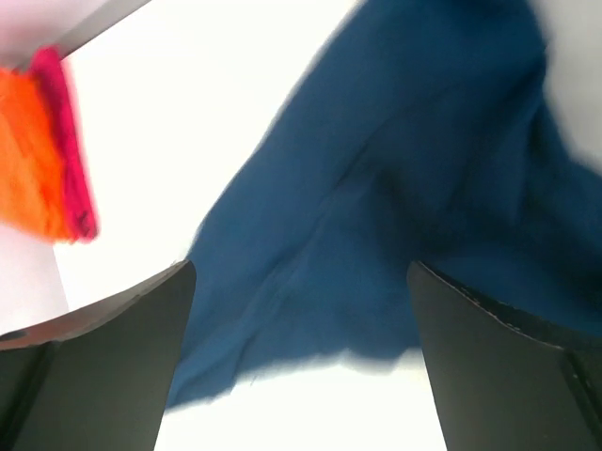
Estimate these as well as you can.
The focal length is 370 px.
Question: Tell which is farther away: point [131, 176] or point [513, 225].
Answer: point [131, 176]

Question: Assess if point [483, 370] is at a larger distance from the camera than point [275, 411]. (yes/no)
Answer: no

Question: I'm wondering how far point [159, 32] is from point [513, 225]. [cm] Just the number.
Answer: 33.2

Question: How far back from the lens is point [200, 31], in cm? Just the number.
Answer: 30.5

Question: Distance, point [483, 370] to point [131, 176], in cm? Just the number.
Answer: 41.0

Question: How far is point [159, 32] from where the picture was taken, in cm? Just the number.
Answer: 33.6

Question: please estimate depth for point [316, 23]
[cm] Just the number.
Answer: 24.4

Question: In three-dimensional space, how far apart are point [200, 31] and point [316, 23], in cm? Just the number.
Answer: 11.6

